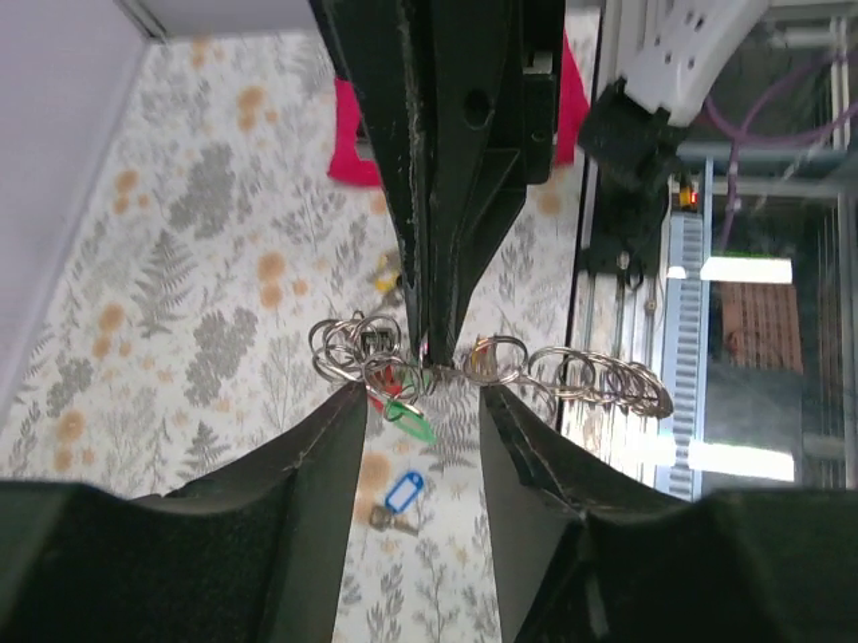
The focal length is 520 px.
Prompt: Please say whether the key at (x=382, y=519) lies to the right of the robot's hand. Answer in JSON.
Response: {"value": false}

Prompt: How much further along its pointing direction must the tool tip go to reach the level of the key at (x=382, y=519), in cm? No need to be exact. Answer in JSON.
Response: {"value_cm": 11}

